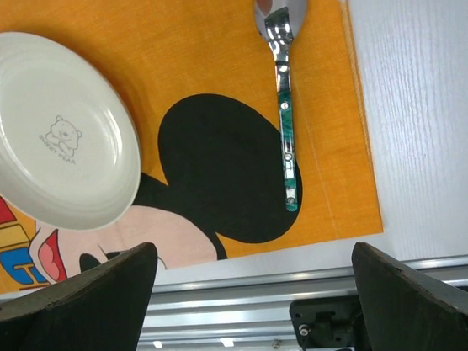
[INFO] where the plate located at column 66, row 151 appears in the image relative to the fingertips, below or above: above
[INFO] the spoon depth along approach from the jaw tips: 196 millimetres
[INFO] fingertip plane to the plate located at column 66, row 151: 186 millimetres
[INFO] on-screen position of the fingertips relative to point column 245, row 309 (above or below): above
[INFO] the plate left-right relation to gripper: left
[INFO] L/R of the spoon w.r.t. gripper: right
